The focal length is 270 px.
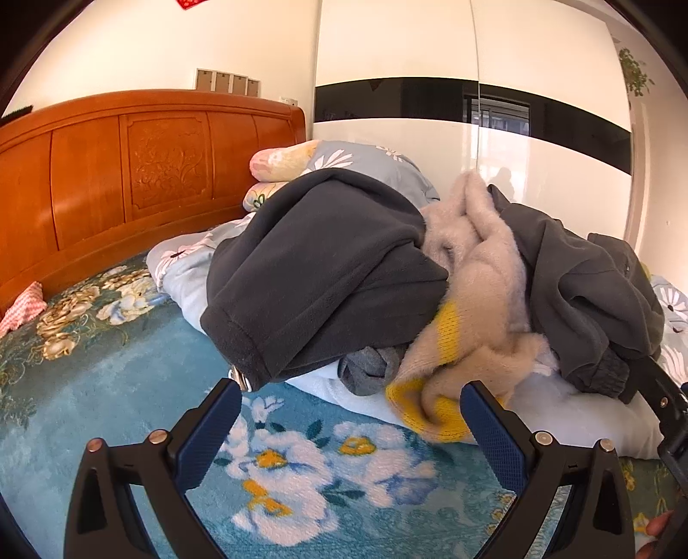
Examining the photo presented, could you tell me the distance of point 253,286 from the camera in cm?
15.9

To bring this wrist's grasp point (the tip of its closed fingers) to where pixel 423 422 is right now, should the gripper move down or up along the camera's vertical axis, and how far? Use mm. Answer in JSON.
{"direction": "down", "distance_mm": 52}

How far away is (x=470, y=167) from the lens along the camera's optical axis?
118.5cm

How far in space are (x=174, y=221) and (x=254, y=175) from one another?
0.373m

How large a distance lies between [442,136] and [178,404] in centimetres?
156.0

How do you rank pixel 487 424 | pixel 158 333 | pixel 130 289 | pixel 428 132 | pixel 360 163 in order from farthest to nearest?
pixel 428 132 > pixel 360 163 > pixel 130 289 > pixel 158 333 > pixel 487 424

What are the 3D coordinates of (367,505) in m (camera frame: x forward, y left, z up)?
(0.151, -0.015, -0.149)

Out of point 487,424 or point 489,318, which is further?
point 489,318

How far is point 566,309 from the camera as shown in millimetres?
146

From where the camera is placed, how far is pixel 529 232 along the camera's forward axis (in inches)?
8.26

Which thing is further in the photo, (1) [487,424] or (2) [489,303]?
(2) [489,303]

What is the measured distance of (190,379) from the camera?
24.6cm

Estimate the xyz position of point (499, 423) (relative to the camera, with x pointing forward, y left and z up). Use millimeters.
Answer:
(73, -52, -42)

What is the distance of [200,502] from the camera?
5.37 inches

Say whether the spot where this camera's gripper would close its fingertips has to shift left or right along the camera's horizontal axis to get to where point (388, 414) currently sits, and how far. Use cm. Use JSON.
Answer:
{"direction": "right", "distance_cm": 3.5}

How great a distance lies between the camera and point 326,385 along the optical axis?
0.226 metres

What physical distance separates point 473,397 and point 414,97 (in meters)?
1.633

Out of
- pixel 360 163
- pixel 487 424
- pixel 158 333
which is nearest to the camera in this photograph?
pixel 487 424

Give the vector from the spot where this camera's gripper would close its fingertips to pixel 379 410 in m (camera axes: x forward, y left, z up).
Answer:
(0.081, -0.028, -0.058)

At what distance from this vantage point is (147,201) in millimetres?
634

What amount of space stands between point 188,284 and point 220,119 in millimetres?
858

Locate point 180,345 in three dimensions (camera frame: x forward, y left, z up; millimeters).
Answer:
(292, 215, -57)

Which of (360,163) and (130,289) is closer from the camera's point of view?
(130,289)

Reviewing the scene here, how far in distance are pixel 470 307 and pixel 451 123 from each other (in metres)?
1.447

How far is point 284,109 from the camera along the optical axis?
103.0 cm

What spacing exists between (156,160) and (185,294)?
0.670 metres

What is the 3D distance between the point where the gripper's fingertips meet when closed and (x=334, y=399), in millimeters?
113
